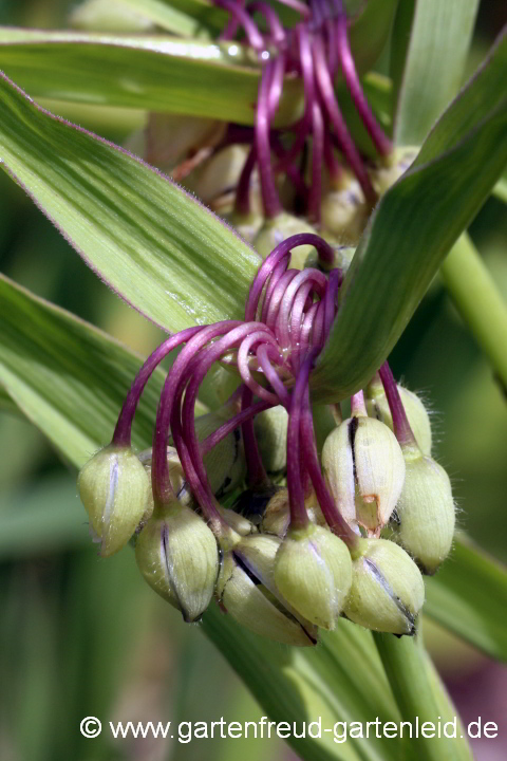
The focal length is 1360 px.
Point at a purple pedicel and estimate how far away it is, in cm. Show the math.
Pixel: (168, 409)
Endpoints: (155, 500), (202, 329)
Size in pixels = sqrt((202 - 155)**2 + (500 - 329)**2) = 177 px
Real size ~ 1.4 cm
Distance = focal length * real size / size in pixels = 1360 * 1.4 / 177 = 10.8 cm
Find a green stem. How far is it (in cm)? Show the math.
Pixel: (421, 699)
Endpoints: (391, 634), (451, 760)
Size in pixels = sqrt((451 - 391)**2 + (760 - 634)**2) = 140 px
Real size ~ 1.3 cm
Distance = focal length * real size / size in pixels = 1360 * 1.3 / 140 = 12.6 cm
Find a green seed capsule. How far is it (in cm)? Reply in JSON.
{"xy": [426, 513], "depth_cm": 10.9}
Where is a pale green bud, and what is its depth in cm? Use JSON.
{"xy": [180, 559], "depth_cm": 10.5}
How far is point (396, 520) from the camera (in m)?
0.110
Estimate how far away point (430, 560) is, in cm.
11.0
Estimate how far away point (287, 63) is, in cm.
14.9
